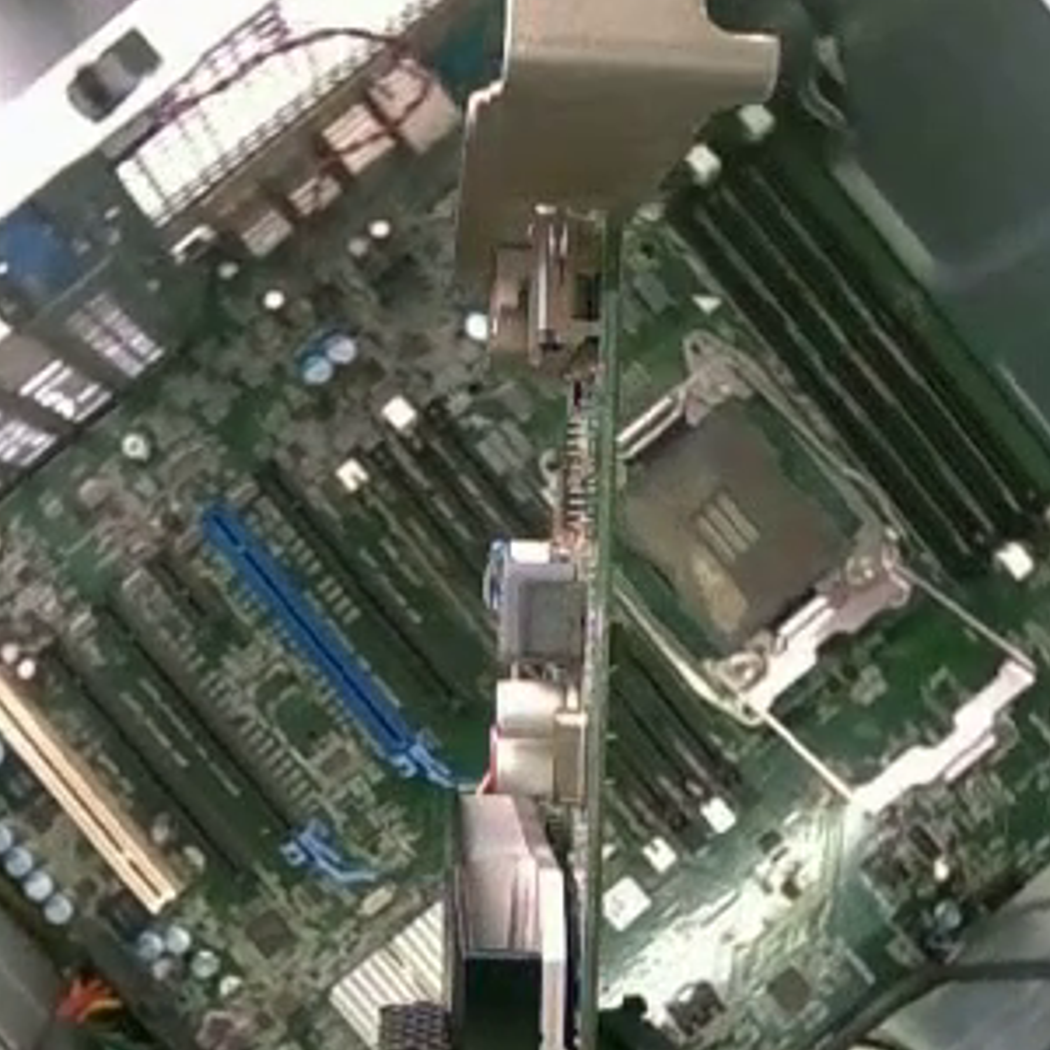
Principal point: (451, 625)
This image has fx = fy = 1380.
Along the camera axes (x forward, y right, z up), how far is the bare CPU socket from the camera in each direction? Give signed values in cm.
(41.1, 9.0, 3.1)
